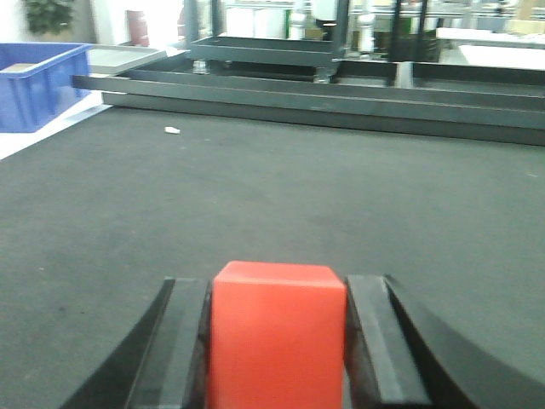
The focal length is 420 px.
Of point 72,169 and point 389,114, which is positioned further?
point 389,114

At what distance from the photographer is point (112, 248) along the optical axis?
0.62m

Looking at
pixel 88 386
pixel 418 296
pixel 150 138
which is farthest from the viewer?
pixel 150 138

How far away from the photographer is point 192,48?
6.064 feet

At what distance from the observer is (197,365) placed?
0.08 metres

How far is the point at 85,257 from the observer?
0.60 m

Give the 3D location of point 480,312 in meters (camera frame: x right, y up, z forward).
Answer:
(0.248, -0.145, 0.505)

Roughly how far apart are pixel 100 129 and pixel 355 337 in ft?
3.59

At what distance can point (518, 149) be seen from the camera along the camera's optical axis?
938 mm

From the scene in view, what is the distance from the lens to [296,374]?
10.4 cm

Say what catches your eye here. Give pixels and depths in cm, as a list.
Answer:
- dark tabletop (281, 196): 76.2 cm
- blue crate (38, 85): 114.6 cm

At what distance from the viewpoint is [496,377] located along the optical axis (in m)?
0.07

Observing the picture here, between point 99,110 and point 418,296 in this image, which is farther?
point 99,110

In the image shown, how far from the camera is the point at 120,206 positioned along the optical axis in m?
0.73

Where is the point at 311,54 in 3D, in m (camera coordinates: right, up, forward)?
(0.161, 0.559, 1.728)

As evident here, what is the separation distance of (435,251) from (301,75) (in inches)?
54.33

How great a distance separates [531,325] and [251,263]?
19.40 inches

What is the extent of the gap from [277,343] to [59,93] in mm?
1358
